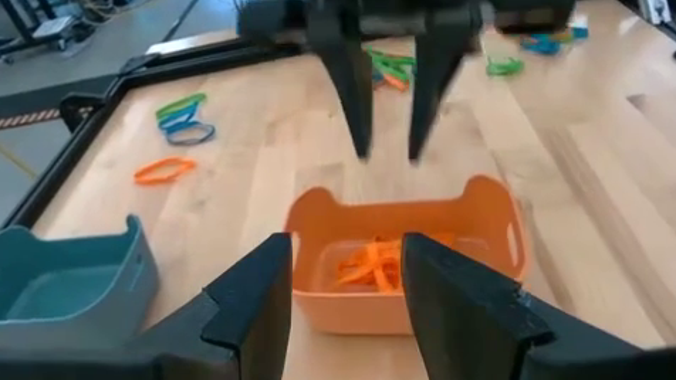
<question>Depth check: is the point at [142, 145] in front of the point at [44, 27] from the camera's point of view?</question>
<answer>yes</answer>
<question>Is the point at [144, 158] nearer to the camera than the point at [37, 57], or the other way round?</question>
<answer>the point at [144, 158]</answer>
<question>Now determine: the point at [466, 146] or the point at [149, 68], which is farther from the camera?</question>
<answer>the point at [149, 68]</answer>
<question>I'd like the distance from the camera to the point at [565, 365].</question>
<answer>roughly 0.054 m</answer>
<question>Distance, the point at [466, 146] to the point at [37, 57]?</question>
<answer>roughly 4.386 m</answer>
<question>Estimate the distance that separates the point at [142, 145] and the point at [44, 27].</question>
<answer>roughly 4.146 m</answer>
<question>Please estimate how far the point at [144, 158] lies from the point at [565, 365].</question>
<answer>roughly 0.565 m</answer>
